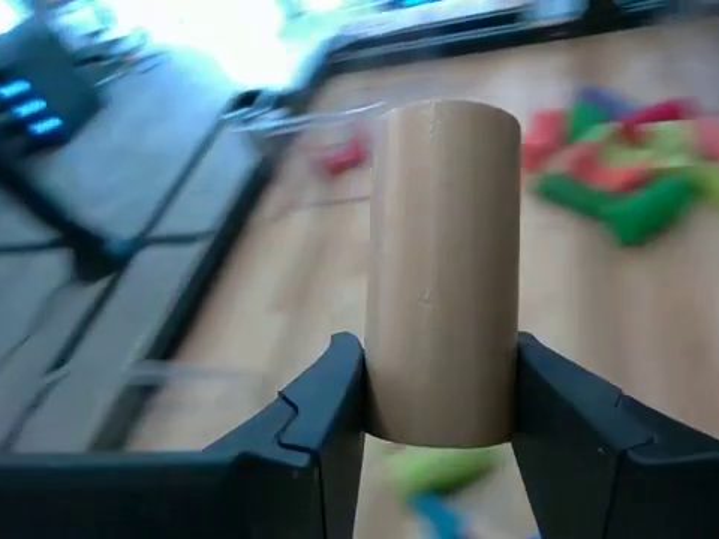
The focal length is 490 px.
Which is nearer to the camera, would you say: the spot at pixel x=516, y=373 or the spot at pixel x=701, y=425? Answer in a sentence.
That's the spot at pixel x=516, y=373.
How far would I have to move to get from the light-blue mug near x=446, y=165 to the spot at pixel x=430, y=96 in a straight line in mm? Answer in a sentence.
The camera can't see the light-blue mug from here.
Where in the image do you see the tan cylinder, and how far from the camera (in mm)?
x=442, y=270, 81 millimetres
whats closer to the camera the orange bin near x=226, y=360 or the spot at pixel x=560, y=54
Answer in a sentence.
I can't see the orange bin here.
